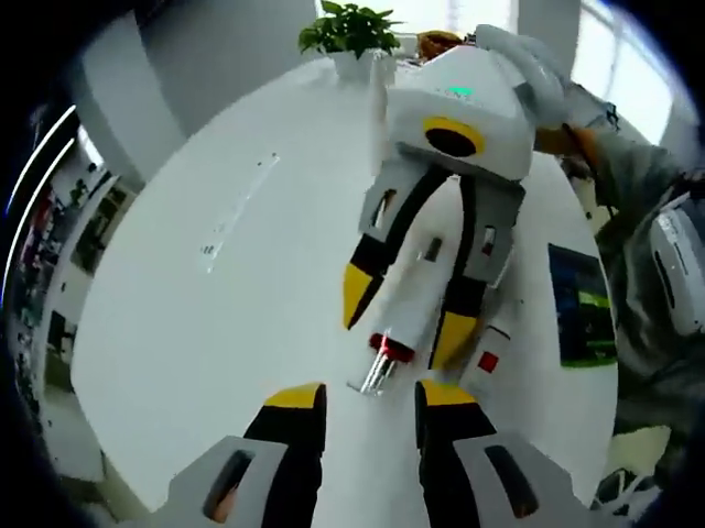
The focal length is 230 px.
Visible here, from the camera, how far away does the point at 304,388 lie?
99 millimetres

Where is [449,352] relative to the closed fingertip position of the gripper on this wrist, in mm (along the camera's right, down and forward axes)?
(58, -2, 14)

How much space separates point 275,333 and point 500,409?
23.4cm

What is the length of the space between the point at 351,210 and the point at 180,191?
44.7 centimetres

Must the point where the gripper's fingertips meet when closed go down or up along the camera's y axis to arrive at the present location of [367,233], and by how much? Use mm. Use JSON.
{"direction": "up", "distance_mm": 78}

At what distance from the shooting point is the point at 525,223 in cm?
26.1

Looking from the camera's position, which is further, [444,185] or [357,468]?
[444,185]

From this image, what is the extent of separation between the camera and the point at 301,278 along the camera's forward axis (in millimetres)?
250

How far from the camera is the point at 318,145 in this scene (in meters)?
0.385

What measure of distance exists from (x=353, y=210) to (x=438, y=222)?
109 millimetres

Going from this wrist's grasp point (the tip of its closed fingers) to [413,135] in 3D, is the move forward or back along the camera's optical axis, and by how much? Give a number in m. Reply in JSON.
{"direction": "back", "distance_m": 0.037}

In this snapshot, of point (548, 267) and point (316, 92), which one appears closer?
point (548, 267)

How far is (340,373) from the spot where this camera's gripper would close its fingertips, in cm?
8.5

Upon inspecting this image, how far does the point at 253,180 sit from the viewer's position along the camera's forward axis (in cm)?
35.5

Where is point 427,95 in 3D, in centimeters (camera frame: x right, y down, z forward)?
(2.3, -6.5, 6.3)

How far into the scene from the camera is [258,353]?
0.700 ft

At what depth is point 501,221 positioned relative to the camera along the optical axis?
0.116 metres

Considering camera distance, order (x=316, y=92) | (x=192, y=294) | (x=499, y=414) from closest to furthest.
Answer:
(x=499, y=414) < (x=192, y=294) < (x=316, y=92)

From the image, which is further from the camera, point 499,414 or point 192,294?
point 192,294

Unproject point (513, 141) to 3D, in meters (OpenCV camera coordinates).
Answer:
(0.056, -0.051, 0.063)

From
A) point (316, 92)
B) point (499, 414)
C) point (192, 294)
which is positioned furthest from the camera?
point (316, 92)

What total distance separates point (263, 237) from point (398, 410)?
258mm

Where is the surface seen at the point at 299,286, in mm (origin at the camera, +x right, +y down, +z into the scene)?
(-70, 10, 246)

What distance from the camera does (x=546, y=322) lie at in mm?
196

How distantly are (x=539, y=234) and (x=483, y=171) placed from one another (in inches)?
8.78

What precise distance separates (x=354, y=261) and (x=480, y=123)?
0.367 feet

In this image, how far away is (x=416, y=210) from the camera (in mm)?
145
